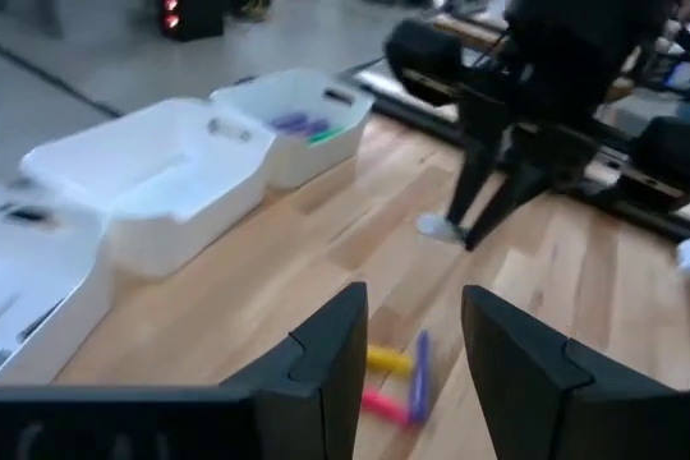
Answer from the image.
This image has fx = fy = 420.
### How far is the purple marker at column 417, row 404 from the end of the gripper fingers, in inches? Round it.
I estimate 10 in.

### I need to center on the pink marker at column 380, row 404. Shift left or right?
left

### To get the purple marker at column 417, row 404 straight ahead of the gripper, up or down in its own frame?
You'd move down.

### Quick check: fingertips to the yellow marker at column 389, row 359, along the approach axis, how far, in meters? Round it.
The yellow marker at column 389, row 359: 0.20 m.

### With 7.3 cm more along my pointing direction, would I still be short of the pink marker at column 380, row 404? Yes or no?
Yes

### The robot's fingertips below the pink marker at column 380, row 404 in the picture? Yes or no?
No.

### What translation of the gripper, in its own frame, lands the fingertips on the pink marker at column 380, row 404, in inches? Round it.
The gripper should go 1 in to the left, 7 in down and 6 in forward.

